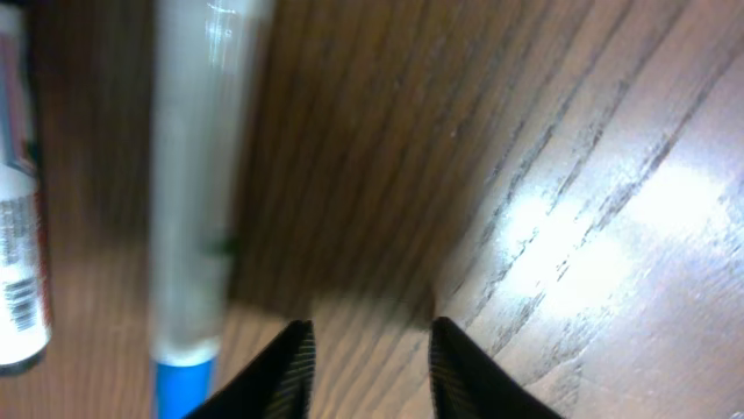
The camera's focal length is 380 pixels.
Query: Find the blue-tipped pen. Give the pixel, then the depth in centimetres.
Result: x=193, y=174, 9.2cm
